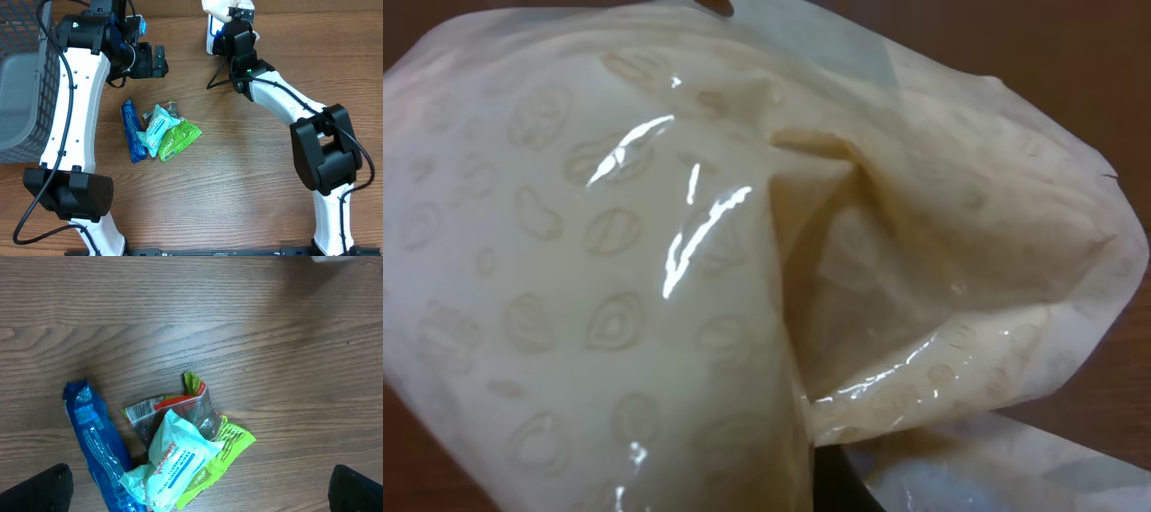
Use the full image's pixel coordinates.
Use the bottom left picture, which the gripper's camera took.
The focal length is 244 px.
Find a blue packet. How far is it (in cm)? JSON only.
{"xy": [95, 447], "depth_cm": 27.8}
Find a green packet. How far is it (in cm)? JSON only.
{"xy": [230, 443], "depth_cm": 33.2}
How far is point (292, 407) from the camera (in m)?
0.365
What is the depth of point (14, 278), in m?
0.277
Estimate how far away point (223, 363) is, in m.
0.337
